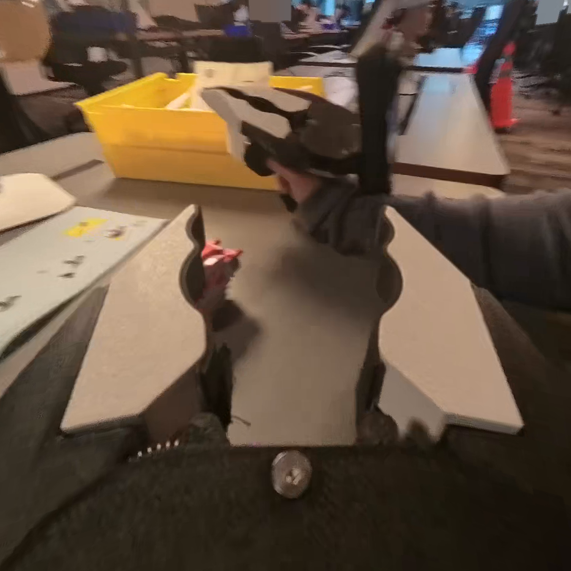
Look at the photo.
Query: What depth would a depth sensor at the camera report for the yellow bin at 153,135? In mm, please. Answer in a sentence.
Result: It's 409 mm away.
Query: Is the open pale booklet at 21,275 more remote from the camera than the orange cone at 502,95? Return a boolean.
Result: False
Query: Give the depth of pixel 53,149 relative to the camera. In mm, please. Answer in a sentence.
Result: It's about 568 mm away.
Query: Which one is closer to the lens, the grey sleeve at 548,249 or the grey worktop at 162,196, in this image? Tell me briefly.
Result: The grey sleeve.
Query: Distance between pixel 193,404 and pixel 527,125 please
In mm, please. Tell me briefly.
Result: Straight line: 4220 mm.
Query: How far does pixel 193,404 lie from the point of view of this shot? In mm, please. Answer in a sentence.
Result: It's 73 mm away.
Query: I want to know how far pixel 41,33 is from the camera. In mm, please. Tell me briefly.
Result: Roughly 365 mm from the viewpoint.
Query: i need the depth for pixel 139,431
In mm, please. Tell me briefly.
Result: Maybe 65 mm.
